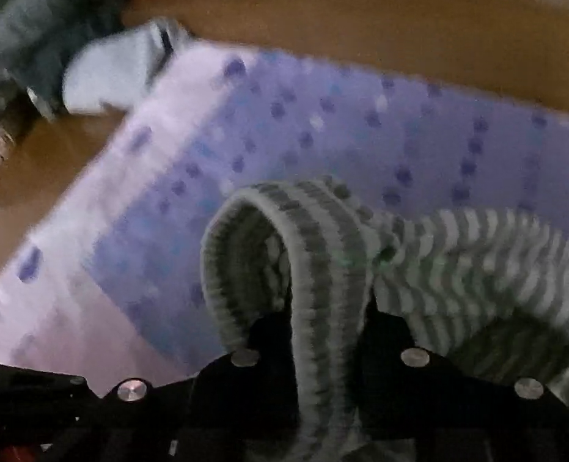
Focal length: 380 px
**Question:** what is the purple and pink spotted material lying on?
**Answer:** a brown surface

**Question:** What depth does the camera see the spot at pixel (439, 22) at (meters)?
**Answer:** 0.221

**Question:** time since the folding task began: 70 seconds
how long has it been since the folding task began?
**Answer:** it's been 70 seconds since the folding task began.

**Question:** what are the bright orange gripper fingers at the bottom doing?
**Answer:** the gripper fingers are black, not orange, and they're by the striped cloth

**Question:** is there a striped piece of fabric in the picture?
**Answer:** yes, there's a striped cloth being held up near the middle.

